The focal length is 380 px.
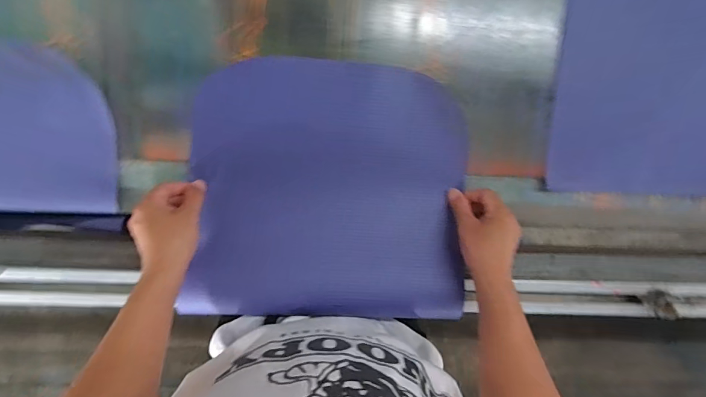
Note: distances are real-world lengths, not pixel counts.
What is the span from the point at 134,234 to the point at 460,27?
503 mm

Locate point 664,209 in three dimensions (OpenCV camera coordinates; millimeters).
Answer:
(478, 16, 583)

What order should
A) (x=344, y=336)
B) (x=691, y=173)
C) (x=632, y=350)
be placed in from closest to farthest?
(x=344, y=336), (x=691, y=173), (x=632, y=350)

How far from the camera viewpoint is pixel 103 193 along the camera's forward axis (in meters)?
0.53

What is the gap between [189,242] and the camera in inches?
18.43

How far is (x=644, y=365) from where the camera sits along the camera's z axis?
4.668 ft

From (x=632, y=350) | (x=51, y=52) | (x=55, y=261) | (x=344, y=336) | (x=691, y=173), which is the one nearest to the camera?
(x=344, y=336)

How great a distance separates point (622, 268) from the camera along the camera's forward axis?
24.86 inches

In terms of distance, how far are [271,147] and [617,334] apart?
156.1 cm

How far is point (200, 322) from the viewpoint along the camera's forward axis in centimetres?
84.9

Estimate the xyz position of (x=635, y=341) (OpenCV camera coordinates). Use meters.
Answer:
(1.046, 0.533, 1.408)

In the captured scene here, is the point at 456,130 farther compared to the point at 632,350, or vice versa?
the point at 632,350

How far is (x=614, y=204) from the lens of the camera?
0.57 metres

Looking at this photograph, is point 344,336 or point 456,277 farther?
point 456,277

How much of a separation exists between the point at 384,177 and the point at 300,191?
0.12 metres

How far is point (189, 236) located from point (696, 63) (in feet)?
3.00

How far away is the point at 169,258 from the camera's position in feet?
1.47

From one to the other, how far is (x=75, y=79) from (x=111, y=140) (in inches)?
3.44

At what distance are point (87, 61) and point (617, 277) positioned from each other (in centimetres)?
86.4

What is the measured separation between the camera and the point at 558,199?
0.57 m

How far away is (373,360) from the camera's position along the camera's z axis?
37.2 centimetres

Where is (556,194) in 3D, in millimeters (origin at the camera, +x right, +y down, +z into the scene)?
(303, -6, 567)
